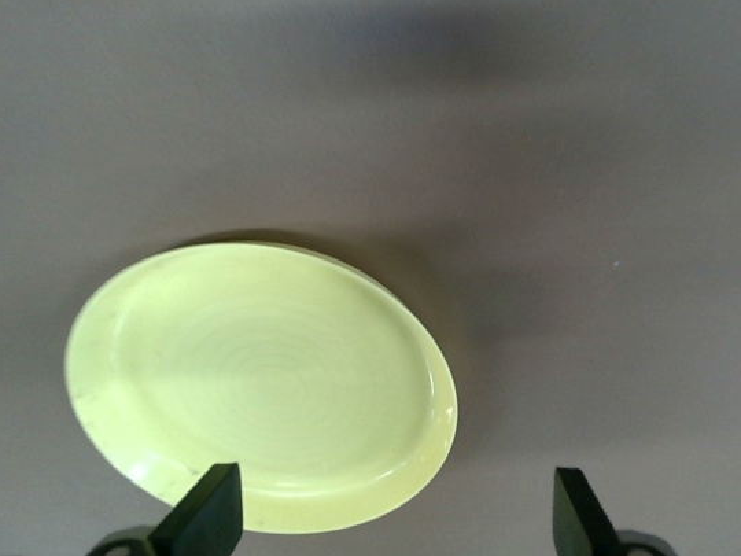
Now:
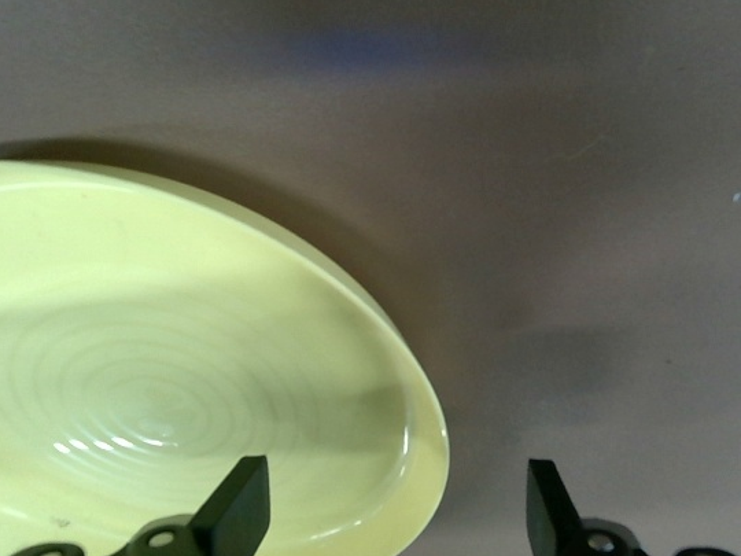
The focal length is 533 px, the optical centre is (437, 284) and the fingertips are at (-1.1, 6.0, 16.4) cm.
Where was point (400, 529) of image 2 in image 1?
[422, 474]
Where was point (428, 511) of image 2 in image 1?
[440, 461]
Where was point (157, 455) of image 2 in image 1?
[267, 420]
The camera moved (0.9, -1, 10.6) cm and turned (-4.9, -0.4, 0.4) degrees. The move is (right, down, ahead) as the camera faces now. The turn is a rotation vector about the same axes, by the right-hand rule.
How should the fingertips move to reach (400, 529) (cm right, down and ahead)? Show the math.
Match in image 1: (422, 474)
Lens distortion: small
Without the rotation = (422, 474) rotated by (4.9, 0.4, -0.4) degrees = (427, 424)
Parallax in y = 424 - 529 = -105 px
Pixels from centre = 424 - 284 = 140 px
Depth = (focal length · move down - pixels from centre · move ahead) / parallax = (533 · (-1) - 140 · 10.6) / (-105) = (-533 - 1484) / (-105) = -2017 / (-105) = 19.2 cm
Right of the camera = (x - centre x) · depth / focal length = (400 - 437) · 19.2 / 533 = -1.3 cm
Down from the camera = (y - centre y) · depth / focal length = (529 - 284) · 19.2 / 533 = 8.8 cm
From the fingertips = (right, down, depth) - fingertips = (-1.3, 8.8, 19.2) - (-1.1, 6.0, 16.4) = (-0.2, 2.8, 2.8) cm
Would the fingertips close on that exact spot? no
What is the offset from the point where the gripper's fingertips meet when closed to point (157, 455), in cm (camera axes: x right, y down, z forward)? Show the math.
Match in image 1: (267, 420)
Lens distortion: small
Without the rotation = (267, 420) rotated by (4.9, 0.4, -0.4) degrees = (275, 373)
Parallax in x = 275 - 157 = 118 px
Pixels from centre = 275 - 437 = -162 px
Depth = (focal length · move right - pixels from centre · move ahead) / parallax = (533 · 0.9 - (-162) · 10.6) / 118 = (479.7 - (-1717.2)) / 118 = 2196.9 / 118 = 18.6 cm
Right of the camera = (x - centre x) · depth / focal length = (157 - 437) · 18.6 / 533 = -9.8 cm
Down from the camera = (y - centre y) · depth / focal length = (455 - 284) · 18.6 / 533 = 6.0 cm
From the fingertips = (right, down, depth) - fingertips = (-9.8, 6.0, 18.6) - (-1.1, 6.0, 16.4) = (-8.7, 0.0, 2.2) cm
Would the fingertips close on that exact spot? no
